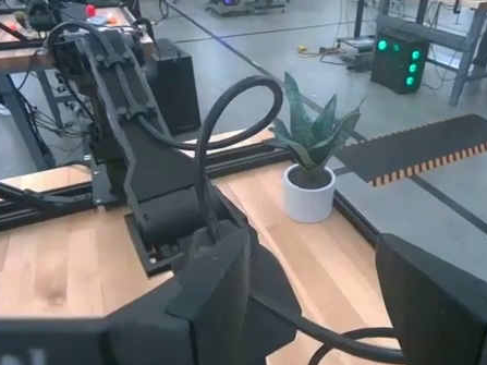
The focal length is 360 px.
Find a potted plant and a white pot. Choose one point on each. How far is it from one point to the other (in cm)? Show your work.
Potted plant: at (314, 137), depth ~ 58.4 cm
White pot: at (308, 202), depth ~ 63.9 cm
Offset across the image ~ 10.7 cm
Depth offset = 63.9 - 58.4 = 5.5 cm
Distance = sqrt(offset across the image**2 + depth offset**2) = sqrt(10.7**2 + 5.5**2) = 12.0 cm
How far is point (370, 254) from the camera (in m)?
0.597
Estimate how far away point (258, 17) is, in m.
6.181
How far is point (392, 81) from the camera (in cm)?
361.6
